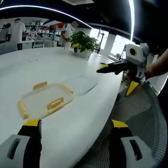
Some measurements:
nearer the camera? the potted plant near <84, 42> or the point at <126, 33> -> potted plant near <84, 42>
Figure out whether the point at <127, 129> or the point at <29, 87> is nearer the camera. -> point at <127, 129>
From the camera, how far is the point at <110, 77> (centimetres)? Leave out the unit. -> 58.9
